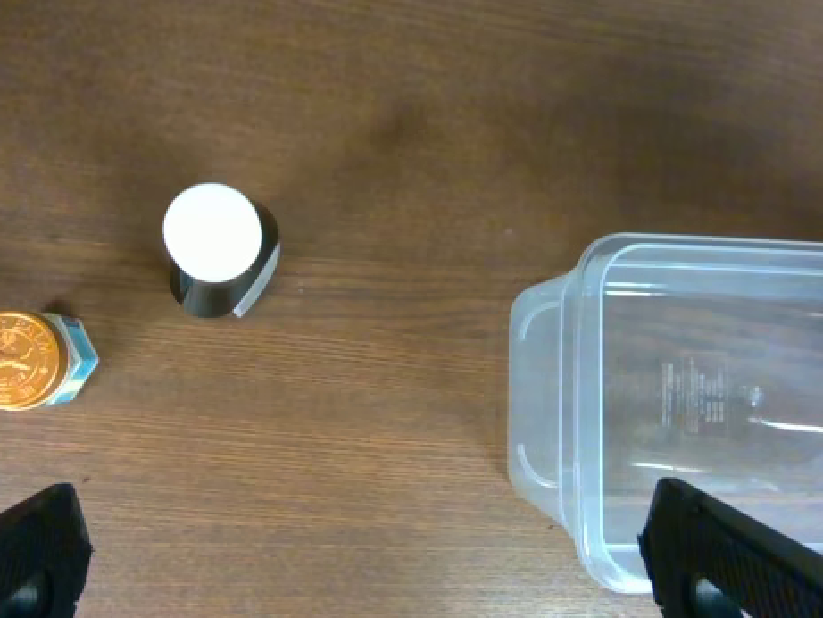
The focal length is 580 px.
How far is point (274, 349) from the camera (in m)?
0.291
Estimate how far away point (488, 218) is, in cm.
31.5
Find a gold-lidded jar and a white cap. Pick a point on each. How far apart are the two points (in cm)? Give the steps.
Gold-lidded jar: at (15, 349), depth ≈ 22.5 cm
White cap: at (213, 227), depth ≈ 18.2 cm
Gap across the image ≈ 9.8 cm
Depth gap = 22.5 - 18.2 = 4.3 cm
Straight-line distance = √(gap across the image² + depth gap²) = √(9.8² + 4.3²) = 10.7 cm
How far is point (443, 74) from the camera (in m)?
0.319
